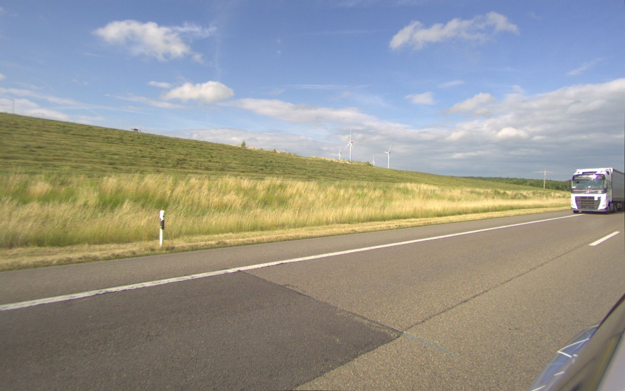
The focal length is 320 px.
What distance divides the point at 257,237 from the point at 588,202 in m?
30.9

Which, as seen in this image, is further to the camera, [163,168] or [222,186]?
[163,168]

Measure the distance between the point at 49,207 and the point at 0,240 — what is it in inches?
271

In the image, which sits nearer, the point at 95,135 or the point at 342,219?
the point at 342,219

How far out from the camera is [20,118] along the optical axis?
55.2m

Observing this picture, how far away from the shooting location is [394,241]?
10341 millimetres

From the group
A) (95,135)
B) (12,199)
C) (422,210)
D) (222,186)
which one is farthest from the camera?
(95,135)

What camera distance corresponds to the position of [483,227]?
1504cm

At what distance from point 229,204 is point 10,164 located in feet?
57.2

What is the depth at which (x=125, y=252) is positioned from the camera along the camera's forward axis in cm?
792

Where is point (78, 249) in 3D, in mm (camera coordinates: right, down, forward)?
(-6254, 1517, 8809)

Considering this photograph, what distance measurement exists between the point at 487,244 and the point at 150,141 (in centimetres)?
5718

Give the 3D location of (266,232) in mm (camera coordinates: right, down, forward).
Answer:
(-1663, 1543, 12753)

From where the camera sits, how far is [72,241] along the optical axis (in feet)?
31.4

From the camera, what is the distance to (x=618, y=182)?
2884cm

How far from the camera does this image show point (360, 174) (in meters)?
66.1

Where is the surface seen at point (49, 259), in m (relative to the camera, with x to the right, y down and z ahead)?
(-5.61, 1.41, 7.00)

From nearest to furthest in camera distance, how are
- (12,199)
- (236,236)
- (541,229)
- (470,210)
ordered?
1. (236,236)
2. (541,229)
3. (12,199)
4. (470,210)

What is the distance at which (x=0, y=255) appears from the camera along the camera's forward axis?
7.79 m

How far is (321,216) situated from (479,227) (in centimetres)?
735

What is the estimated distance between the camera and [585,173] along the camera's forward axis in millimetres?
28188

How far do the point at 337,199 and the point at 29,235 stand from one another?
22.6 metres

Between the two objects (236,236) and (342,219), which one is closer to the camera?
(236,236)
